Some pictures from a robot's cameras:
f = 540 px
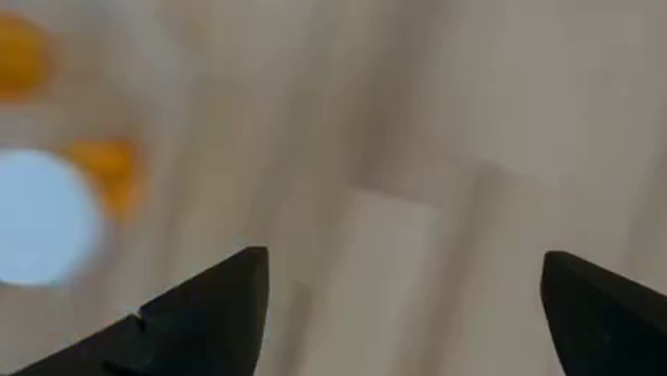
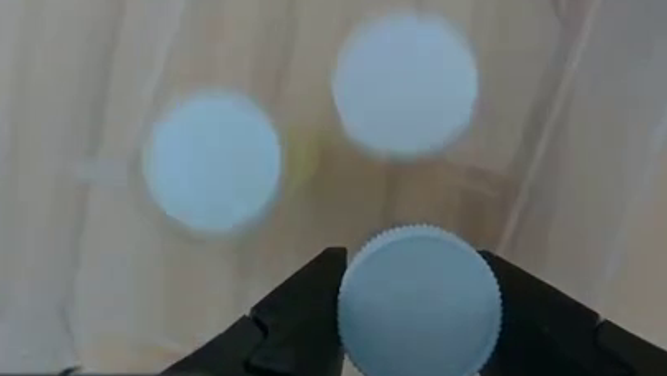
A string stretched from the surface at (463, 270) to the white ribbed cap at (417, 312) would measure 0.3 in.
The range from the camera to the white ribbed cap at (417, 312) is 2.9 in.
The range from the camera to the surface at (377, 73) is 3.4 in.
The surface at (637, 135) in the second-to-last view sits 9.0 in from the camera.
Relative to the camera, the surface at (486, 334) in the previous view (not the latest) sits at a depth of 9.8 in.
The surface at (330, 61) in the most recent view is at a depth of 6.1 in.
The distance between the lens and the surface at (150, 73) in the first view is 9.1 in.
